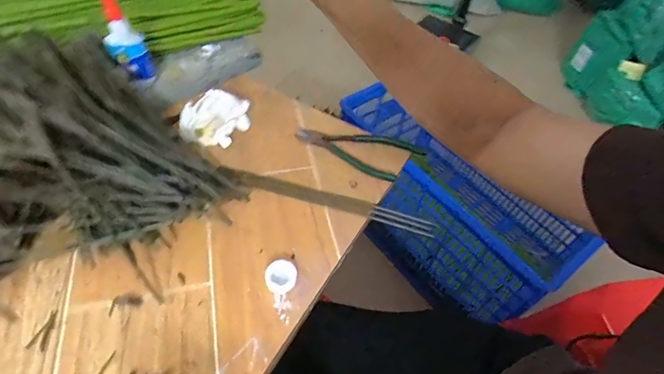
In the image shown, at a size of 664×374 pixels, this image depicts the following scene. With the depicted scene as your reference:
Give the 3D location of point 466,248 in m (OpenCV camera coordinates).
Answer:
(0.303, 0.138, 0.897)

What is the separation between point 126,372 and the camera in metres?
0.367

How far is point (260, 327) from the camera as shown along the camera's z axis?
15.78 inches

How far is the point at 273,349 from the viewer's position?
0.391m

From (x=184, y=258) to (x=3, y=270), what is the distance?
0.180m

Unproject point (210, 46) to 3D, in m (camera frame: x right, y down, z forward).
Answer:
(-0.195, -0.225, 0.640)

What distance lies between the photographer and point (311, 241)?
1.543ft

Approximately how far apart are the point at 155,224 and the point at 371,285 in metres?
0.835

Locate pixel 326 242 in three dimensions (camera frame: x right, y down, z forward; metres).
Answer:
(-0.007, 0.065, 0.471)

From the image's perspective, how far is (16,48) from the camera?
0.416 metres

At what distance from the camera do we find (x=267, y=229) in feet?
1.561

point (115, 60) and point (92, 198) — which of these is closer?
point (92, 198)

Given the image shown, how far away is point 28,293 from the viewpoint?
0.405 meters

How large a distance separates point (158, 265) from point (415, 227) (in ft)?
2.176

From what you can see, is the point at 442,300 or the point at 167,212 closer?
the point at 167,212

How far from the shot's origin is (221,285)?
1.390ft

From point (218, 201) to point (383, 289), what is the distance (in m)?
0.799

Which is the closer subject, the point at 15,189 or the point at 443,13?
the point at 15,189

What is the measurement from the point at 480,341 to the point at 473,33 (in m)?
1.927

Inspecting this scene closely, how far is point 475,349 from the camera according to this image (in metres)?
0.450

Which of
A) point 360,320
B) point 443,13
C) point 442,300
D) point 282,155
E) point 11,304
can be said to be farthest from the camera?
point 443,13

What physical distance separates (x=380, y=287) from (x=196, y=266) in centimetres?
82.4

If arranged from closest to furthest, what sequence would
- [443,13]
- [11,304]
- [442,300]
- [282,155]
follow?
[11,304], [282,155], [442,300], [443,13]
